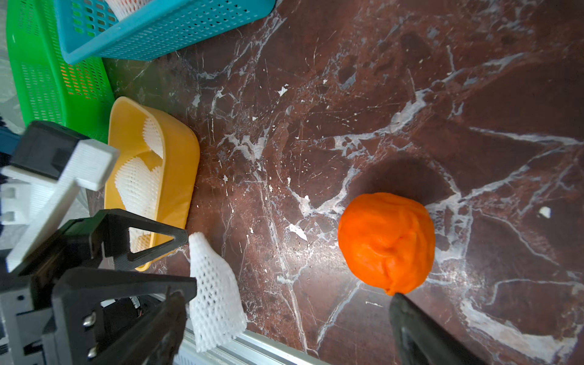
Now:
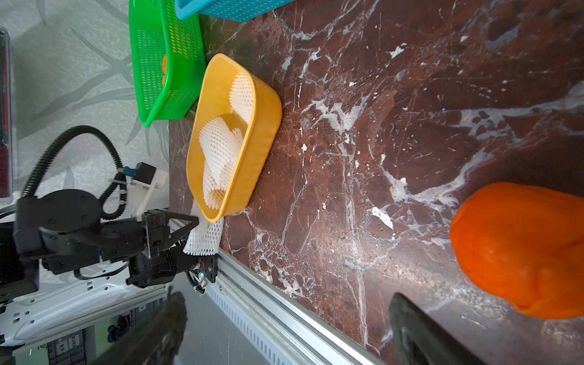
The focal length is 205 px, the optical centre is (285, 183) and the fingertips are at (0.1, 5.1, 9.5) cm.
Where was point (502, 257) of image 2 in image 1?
[364, 257]
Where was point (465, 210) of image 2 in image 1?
[342, 221]
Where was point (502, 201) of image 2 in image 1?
[358, 211]
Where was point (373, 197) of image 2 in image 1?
[288, 216]
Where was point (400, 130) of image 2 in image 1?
[297, 156]
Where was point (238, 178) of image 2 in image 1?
[162, 219]
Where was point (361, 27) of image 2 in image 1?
[252, 70]
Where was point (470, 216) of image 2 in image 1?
[344, 226]
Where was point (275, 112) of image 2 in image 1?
[192, 148]
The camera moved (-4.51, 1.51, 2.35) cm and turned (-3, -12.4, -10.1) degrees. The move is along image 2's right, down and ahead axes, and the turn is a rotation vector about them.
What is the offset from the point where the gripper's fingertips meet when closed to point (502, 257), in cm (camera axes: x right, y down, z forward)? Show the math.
Same point in image 1: (364, 257)
Lens distortion: small
Without the rotation = (364, 257) rotated by (3, 12.4, 10.1) degrees = (403, 270)
Parallax in x = 403 - 502 = -99 px
Pixels from centre = 403 - 285 = 118 px
Depth = (focal length * move right - pixels from centre * move ahead) / parallax = (205 * (-4.51) - 118 * 2.35) / (-99) = (-924.55 - 277.3) / (-99) = -1201.85 / (-99) = 12.1 cm
Right of the camera ~ 12.8 cm
Down from the camera ~ 4.1 cm
From the fingertips = (right, down, depth) - fingertips = (12.8, 4.1, 12.1) - (0.1, 5.1, 9.5) = (12.7, -1.0, 2.6) cm
Is that point where the fingertips would close? no
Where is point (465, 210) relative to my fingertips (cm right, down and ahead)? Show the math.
Same point in image 1: (342, 221)
Lens distortion: small
Without the rotation = (342, 221) rotated by (3, 12.4, 10.1) degrees = (385, 227)
Parallax in x = 385 - 465 = -80 px
Pixels from centre = 385 - 285 = 100 px
Depth = (focal length * move right - pixels from centre * move ahead) / parallax = (205 * (-4.51) - 100 * 2.35) / (-80) = (-924.55 - 235) / (-80) = -1159.55 / (-80) = 14.5 cm
Right of the camera = (x - centre x) * depth / focal length = (465 - 285) * 14.5 / 205 = 12.7 cm
Down from the camera = (y - centre y) * depth / focal length = (210 - 183) * 14.5 / 205 = 1.9 cm
From the fingertips = (right, down, depth) - fingertips = (12.7, 1.9, 14.5) - (0.1, 5.1, 9.5) = (12.6, -3.2, 5.0) cm
Is that point where the fingertips would close? no
